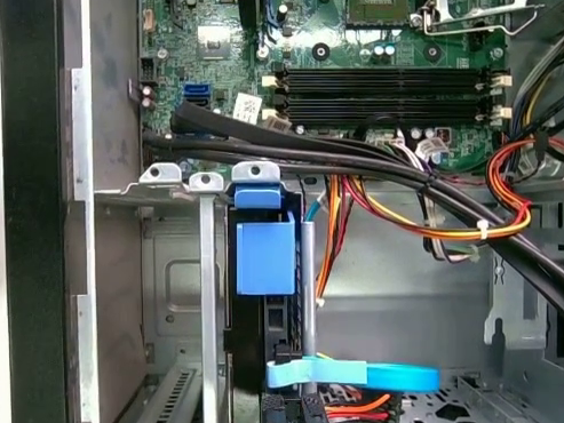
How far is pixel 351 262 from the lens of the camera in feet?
1.062

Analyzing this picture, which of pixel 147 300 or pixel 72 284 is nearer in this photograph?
pixel 72 284

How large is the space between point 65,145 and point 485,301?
0.968 ft

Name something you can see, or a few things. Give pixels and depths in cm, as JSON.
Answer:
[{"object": "disk", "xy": [265, 255], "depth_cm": 16.3}]

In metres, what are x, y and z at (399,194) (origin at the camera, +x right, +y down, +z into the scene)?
(0.083, -0.011, 0.323)

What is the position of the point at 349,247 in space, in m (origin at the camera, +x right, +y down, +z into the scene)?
(0.048, 0.026, 0.324)

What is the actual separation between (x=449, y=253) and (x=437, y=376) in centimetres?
12.9

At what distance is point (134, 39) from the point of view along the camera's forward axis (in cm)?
29.7

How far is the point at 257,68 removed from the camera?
12.01 inches

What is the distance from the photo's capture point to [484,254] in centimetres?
32.3

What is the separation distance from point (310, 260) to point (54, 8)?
123 mm

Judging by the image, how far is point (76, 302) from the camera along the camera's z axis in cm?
14.9

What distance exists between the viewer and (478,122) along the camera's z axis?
30.8 centimetres

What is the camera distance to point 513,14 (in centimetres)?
29.8

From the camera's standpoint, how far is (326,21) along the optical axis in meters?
0.308

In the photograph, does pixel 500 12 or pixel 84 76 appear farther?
pixel 500 12

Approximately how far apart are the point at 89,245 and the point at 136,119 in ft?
0.544
